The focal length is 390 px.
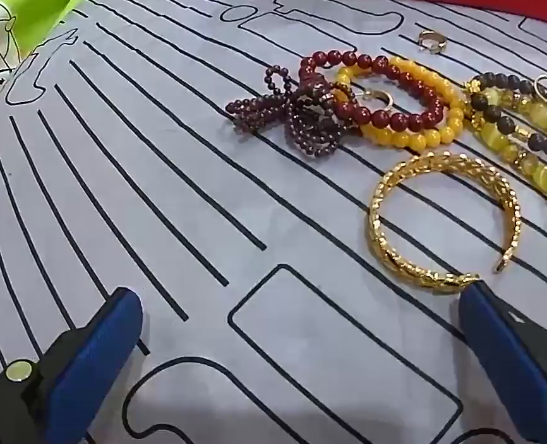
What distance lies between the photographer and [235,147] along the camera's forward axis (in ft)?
0.553

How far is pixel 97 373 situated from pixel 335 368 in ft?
0.225

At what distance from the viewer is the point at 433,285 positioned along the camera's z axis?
12.0 centimetres

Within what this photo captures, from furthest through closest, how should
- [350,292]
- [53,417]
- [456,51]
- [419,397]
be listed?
[456,51] > [350,292] > [419,397] > [53,417]

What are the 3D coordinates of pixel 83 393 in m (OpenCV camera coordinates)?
(-0.047, 0.044, 0.081)

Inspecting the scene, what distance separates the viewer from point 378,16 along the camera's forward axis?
0.706 feet

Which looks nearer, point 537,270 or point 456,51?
point 537,270

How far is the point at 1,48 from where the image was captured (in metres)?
0.286

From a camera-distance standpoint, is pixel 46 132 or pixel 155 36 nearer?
pixel 46 132

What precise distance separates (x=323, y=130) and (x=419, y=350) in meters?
0.096

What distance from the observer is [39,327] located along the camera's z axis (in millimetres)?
130

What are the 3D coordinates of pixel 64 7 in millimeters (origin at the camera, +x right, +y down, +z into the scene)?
(-236, -226, 334)

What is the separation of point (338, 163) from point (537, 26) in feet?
0.635

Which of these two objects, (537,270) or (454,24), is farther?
(454,24)

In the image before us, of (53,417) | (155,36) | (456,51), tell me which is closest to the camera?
(53,417)

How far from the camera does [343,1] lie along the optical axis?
230 mm

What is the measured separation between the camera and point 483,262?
4.84 inches

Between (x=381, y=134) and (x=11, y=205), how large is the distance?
0.183m

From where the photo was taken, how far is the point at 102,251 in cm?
14.7

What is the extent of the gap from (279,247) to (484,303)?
0.237ft

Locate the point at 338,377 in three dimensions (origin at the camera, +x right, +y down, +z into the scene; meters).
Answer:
(0.019, 0.048, 0.111)

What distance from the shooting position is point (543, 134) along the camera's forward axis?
150mm

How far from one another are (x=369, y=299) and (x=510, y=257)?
0.053 metres
